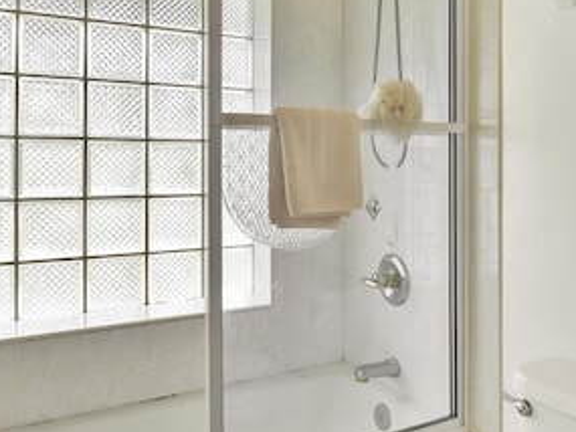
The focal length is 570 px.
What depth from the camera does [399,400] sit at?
5.09ft

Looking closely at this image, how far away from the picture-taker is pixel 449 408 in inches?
62.9

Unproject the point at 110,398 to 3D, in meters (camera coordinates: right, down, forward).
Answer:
(-0.59, 0.61, 2.03)

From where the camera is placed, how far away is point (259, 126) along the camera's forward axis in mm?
1313

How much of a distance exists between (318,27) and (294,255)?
1.81ft

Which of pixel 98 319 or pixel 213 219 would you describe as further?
pixel 98 319

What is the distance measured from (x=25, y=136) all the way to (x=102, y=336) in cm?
71

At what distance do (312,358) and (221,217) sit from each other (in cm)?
43

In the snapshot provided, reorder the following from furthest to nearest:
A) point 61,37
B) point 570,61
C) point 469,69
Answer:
1. point 61,37
2. point 469,69
3. point 570,61

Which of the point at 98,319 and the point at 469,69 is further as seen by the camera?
the point at 98,319

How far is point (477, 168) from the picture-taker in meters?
1.55

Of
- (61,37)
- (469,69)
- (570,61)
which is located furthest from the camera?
(61,37)

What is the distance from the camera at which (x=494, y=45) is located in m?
1.48

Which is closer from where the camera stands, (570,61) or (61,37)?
(570,61)

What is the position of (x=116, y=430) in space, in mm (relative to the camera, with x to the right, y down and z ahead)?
(-546, 693, 1943)

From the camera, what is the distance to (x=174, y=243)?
2224 mm

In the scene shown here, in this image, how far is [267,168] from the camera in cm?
133

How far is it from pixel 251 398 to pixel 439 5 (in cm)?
113

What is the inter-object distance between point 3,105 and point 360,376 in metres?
1.42

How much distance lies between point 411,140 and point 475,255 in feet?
1.23

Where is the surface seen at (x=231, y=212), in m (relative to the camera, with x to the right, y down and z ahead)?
(-0.12, -0.01, 1.32)

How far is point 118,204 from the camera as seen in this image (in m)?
2.12

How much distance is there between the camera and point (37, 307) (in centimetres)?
204
